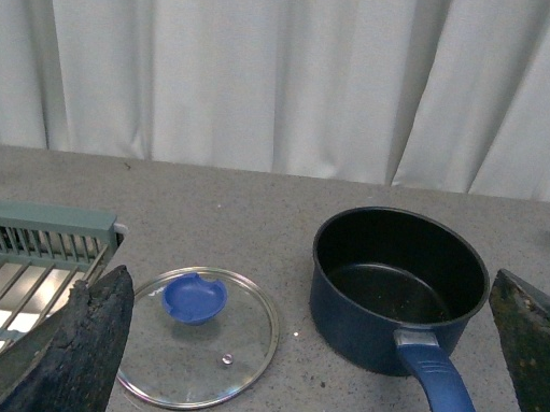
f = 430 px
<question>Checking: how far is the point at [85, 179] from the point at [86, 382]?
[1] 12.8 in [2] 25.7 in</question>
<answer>2</answer>
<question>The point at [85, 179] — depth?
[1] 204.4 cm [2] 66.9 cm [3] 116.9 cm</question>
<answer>2</answer>
